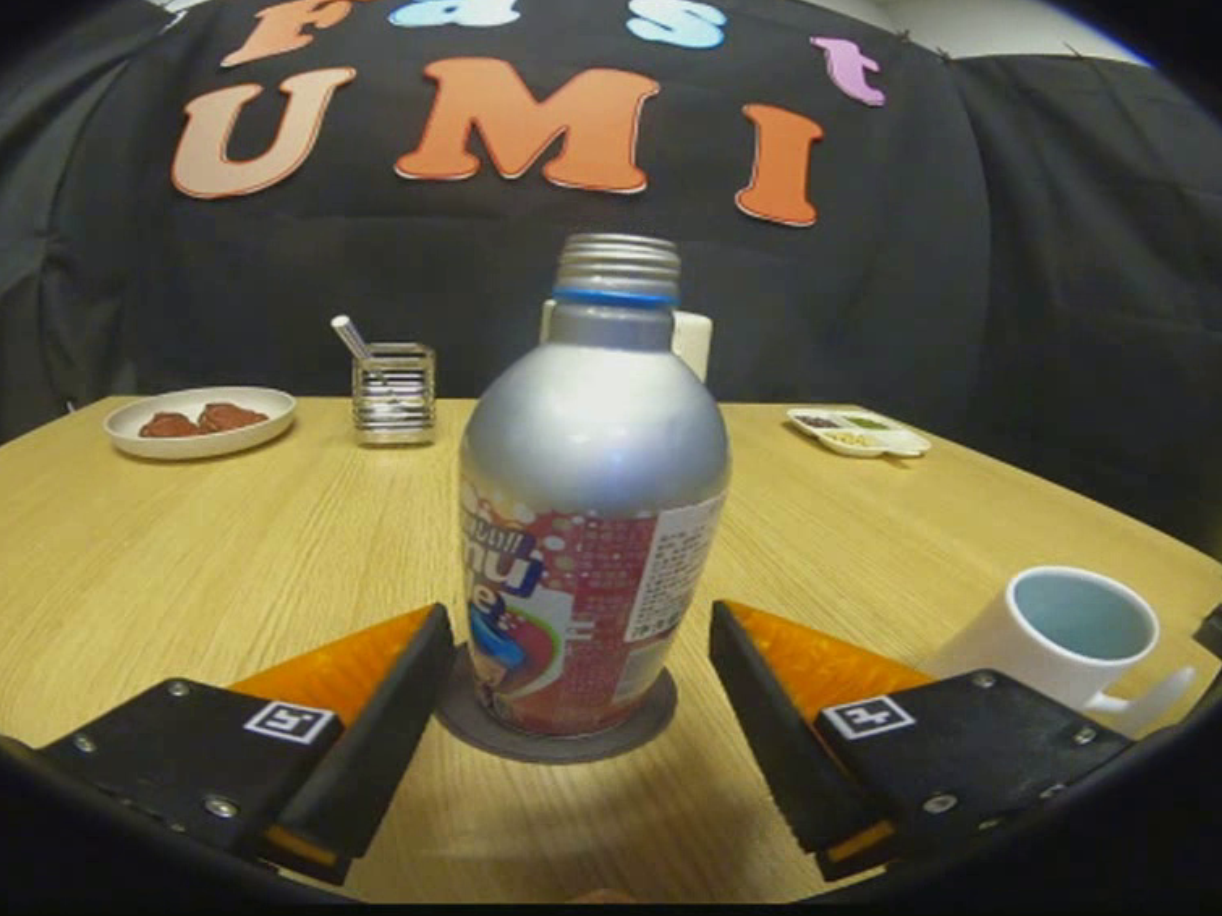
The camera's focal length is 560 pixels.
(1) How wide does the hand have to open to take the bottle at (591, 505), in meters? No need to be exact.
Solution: 0.05m
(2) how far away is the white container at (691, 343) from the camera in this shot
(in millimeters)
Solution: 393mm
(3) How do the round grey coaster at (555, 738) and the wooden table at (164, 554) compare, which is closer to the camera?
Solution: The round grey coaster
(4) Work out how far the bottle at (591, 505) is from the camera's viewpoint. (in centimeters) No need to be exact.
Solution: 10cm
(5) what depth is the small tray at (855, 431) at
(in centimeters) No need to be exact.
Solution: 57cm
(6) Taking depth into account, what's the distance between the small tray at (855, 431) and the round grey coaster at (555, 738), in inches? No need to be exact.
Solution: 22in
